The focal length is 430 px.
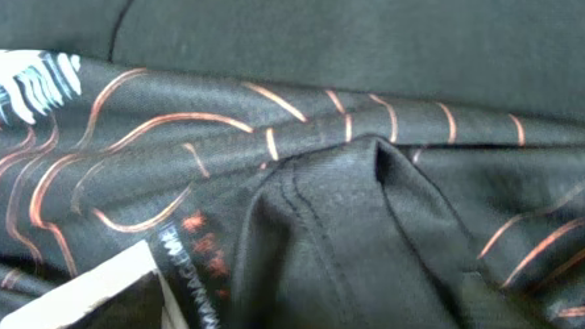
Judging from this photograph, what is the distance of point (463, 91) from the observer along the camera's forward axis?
9.0 cm

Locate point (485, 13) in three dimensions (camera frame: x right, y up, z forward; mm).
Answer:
(42, 33, 89)

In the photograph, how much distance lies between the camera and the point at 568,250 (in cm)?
8.6

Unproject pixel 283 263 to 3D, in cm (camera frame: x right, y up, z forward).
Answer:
(-0.2, -2.2, 9.6)

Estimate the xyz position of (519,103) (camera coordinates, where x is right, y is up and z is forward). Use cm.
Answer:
(4.8, 1.3, 8.8)

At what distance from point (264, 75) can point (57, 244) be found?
0.066 meters

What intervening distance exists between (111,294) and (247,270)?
0.033m

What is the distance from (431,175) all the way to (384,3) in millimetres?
39

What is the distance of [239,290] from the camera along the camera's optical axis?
3.77 inches

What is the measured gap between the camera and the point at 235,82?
0.320ft

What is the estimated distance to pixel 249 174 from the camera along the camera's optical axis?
95 mm

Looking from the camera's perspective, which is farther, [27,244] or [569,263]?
[27,244]

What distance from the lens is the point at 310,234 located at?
0.094m

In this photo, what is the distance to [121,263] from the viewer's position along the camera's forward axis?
104mm

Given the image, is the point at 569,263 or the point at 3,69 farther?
the point at 3,69

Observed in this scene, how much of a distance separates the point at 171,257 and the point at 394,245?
1.98 inches

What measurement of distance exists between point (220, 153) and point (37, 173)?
5.0cm

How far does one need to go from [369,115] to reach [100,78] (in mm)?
65

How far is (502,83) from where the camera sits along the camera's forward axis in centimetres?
8.8

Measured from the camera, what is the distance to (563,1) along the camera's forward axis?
0.285ft
